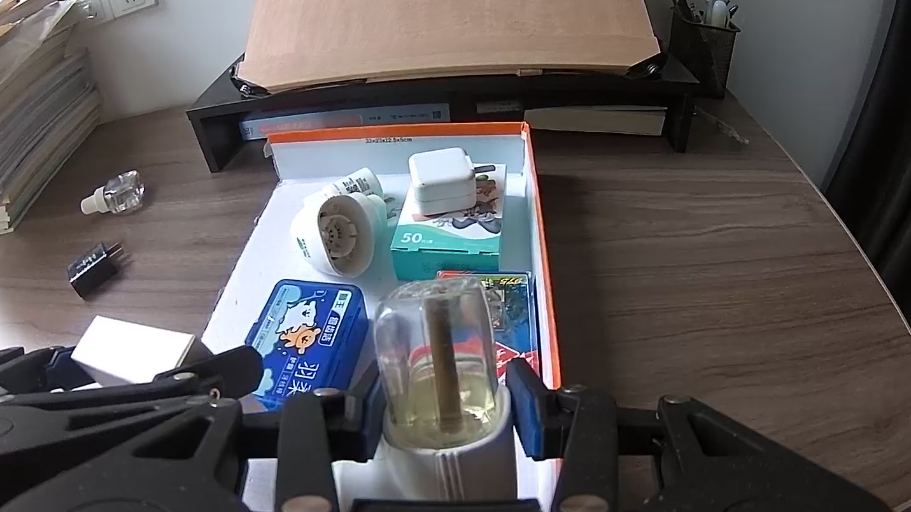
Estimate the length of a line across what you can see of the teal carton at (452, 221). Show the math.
Actual size ≈ 6.9 cm
Opposite edges: (396, 227), (501, 217)
Size in pixels = sqrt((501 - 396)^2 + (227 - 217)^2) = 105 px
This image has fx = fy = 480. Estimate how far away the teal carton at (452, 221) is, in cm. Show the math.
Distance from the camera = focal length * actual size / size in pixels = 480 * 6.9 / 105 = 31.5 cm
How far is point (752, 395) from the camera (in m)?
0.23
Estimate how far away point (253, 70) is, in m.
0.38
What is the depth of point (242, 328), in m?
0.29
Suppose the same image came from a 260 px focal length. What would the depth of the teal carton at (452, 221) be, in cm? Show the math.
Distance from the camera = focal length * actual size / size in pixels = 260 * 6.9 / 105 = 17.1 cm
